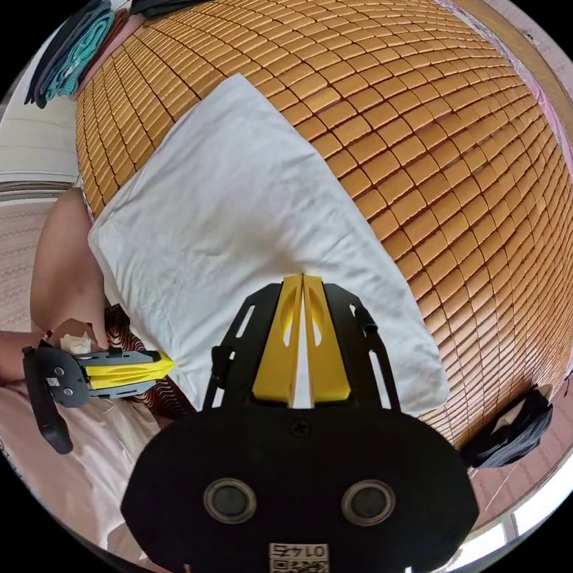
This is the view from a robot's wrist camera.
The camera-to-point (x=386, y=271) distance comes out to 6.6 inches.
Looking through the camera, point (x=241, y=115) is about 5.9 inches away.
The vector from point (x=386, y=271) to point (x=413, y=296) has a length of 1.6 inches.
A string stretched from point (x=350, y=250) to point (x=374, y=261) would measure 1.0 inches.
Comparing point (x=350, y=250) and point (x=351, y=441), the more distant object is point (x=350, y=250).
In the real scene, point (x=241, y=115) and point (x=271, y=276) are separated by 6.8 inches, point to point.
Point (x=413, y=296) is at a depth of 6.6 inches.
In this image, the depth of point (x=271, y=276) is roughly 7.2 inches.
